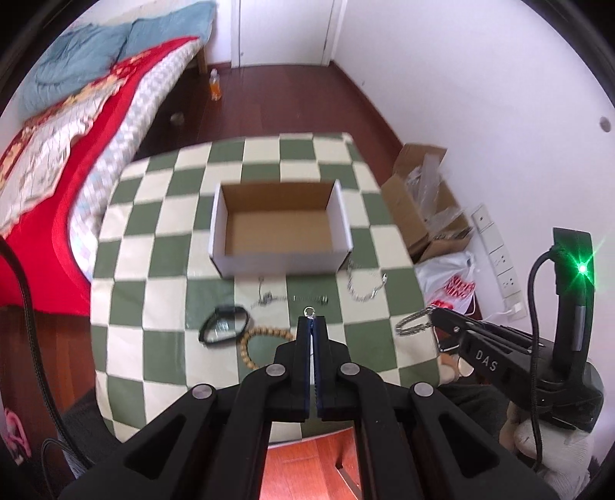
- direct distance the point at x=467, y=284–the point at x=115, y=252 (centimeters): 92.4
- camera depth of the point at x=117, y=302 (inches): 11.5
